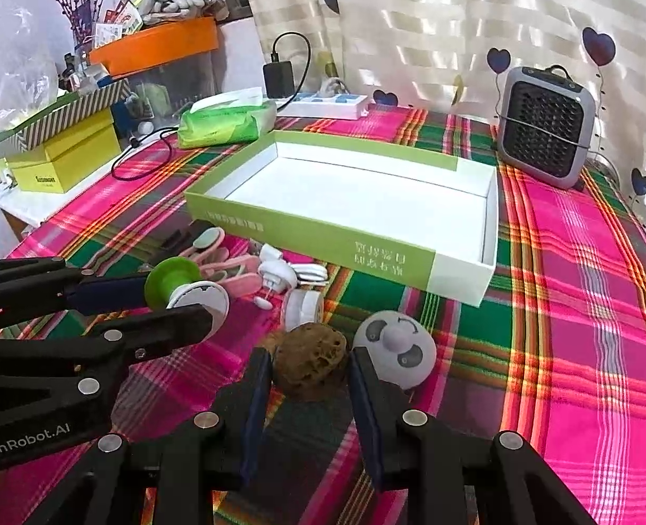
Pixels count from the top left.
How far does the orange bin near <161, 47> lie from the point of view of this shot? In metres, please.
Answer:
0.430 meters.
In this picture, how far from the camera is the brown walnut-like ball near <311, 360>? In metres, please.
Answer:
I'd estimate 0.107 meters.
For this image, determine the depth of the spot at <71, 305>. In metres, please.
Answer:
The depth is 0.119 meters.
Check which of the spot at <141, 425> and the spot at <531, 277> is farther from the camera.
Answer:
The spot at <531, 277> is further away.
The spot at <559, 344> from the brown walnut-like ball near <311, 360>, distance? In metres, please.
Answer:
About 0.168 meters apart.
